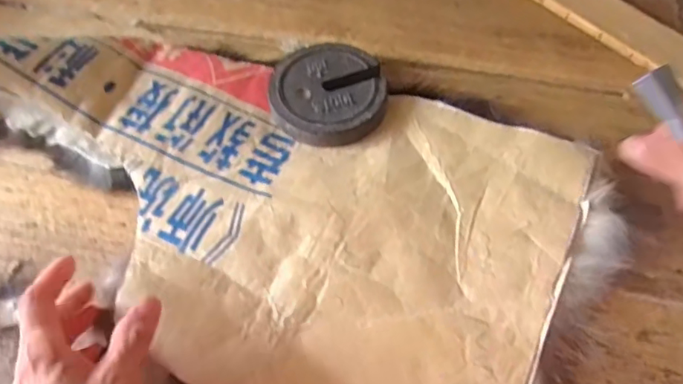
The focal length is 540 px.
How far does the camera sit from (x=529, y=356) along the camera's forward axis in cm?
35.1

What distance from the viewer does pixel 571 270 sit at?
0.374 meters

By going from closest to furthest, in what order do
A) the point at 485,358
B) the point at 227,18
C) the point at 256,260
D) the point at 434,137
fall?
the point at 485,358 → the point at 256,260 → the point at 434,137 → the point at 227,18

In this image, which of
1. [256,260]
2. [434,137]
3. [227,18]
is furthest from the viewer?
[227,18]

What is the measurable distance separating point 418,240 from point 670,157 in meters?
0.163

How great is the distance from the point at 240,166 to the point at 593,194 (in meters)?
0.265

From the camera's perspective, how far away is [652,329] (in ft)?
1.229

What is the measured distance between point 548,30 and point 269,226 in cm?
31.3

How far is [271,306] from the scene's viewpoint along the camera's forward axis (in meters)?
0.374

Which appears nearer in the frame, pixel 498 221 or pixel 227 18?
pixel 498 221

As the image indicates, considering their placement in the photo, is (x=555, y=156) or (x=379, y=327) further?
(x=555, y=156)

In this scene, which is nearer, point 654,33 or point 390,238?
point 390,238

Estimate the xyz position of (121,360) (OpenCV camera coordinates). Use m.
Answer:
(-0.122, 0.093, 0.293)

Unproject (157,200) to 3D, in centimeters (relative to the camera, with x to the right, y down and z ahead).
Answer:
(-14.2, 0.6, 41.2)

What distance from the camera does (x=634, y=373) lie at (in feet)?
1.178

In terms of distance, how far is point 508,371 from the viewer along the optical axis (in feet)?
1.142

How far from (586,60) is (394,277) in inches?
10.57

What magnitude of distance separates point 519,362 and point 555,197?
0.123 metres

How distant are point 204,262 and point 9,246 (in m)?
0.160

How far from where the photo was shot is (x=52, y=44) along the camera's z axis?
17.57 inches

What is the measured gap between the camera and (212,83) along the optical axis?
0.464 meters

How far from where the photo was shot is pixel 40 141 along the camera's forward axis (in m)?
0.445

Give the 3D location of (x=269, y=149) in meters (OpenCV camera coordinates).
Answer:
(-0.059, -0.034, 0.437)
